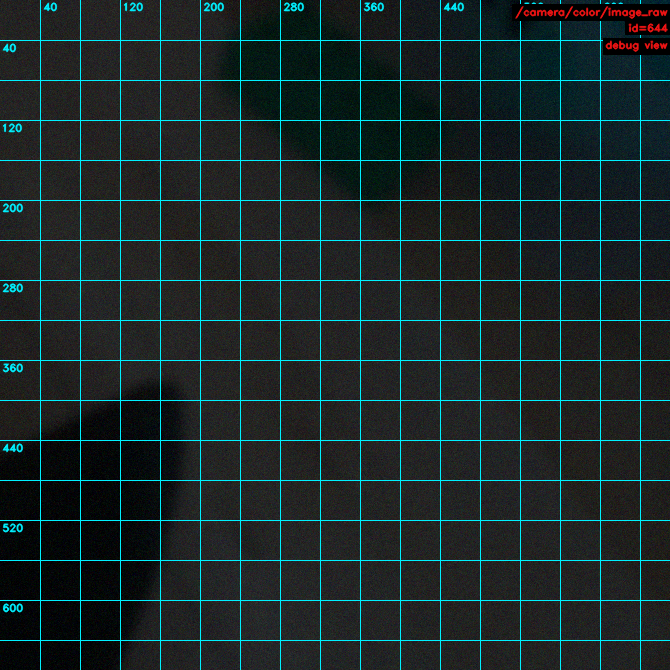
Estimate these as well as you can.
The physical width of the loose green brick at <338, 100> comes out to 4 cm.
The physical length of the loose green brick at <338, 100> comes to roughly 7 cm.
